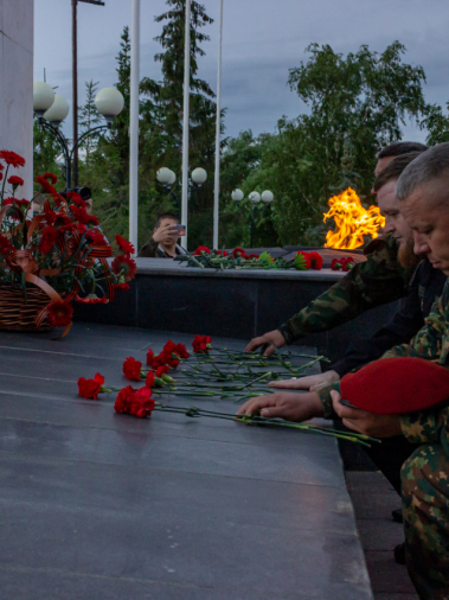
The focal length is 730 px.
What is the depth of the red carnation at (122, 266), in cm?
401.2
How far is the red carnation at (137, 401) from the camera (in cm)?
235.5
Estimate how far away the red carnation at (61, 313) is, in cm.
376.4
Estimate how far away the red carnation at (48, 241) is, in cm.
353.5
